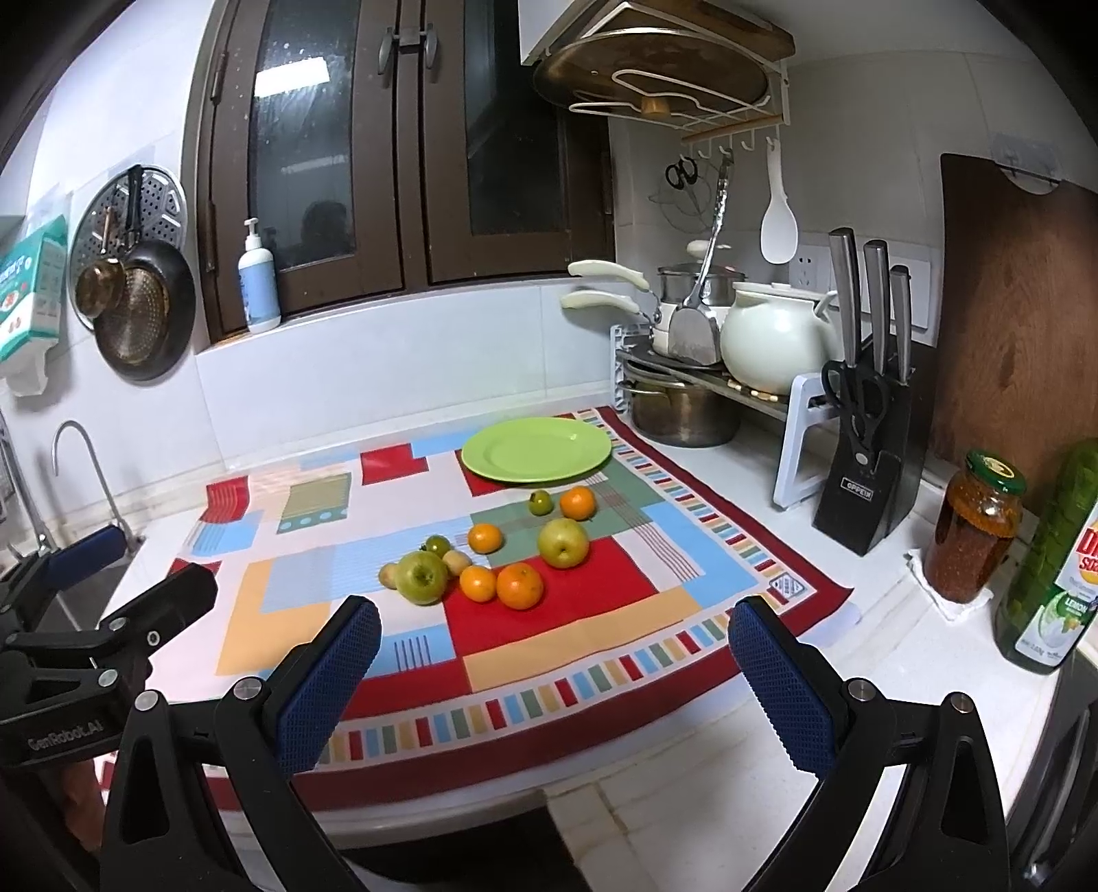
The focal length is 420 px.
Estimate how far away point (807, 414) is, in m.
0.41
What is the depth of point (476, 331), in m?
0.66
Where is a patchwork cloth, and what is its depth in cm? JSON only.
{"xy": [471, 691], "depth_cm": 28.3}
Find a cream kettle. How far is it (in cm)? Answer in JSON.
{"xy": [779, 333], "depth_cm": 41.2}
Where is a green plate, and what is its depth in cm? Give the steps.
Pixel: (523, 450)
Edge pixels: (462, 450), (610, 450)
Apparent size = 610 - 462 = 148 px
Real size ≈ 22.1 cm
Distance = focal length * real size / apparent size = 420 * 22.1 / 148 = 62.7 cm
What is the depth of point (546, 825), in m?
0.20
